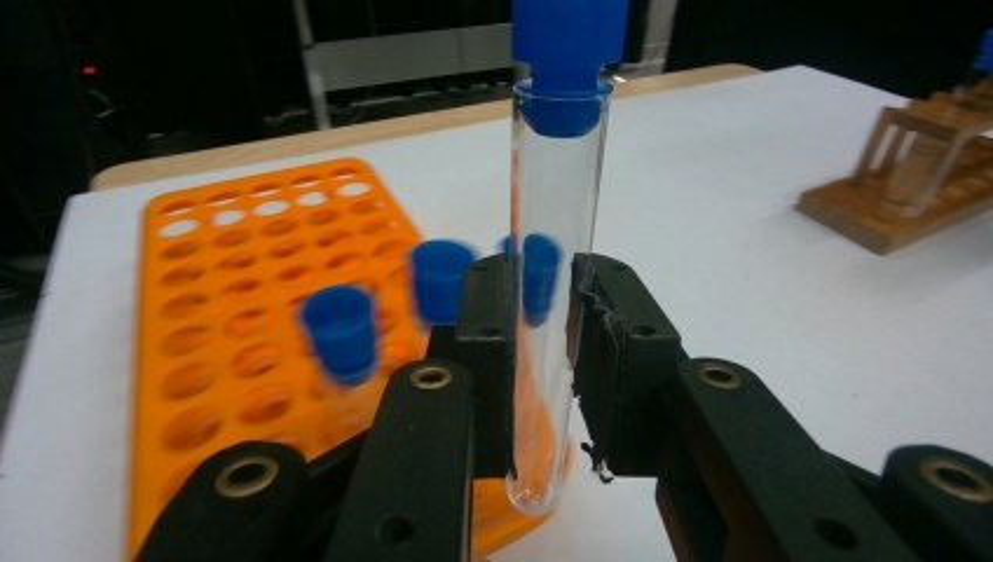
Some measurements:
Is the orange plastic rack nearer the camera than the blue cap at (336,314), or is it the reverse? The blue cap.
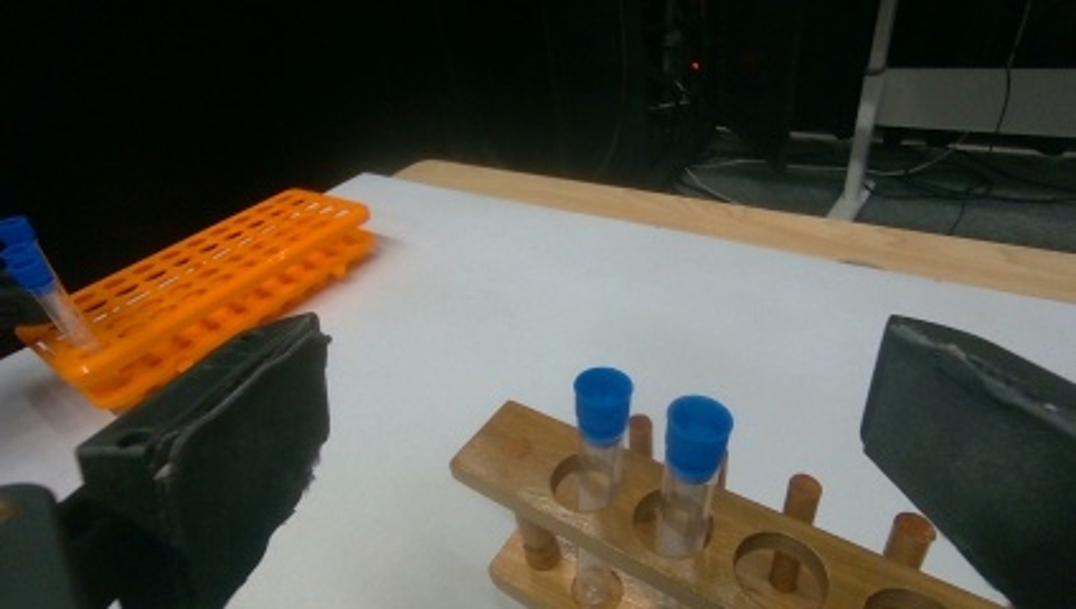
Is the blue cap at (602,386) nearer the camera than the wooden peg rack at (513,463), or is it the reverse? The blue cap.
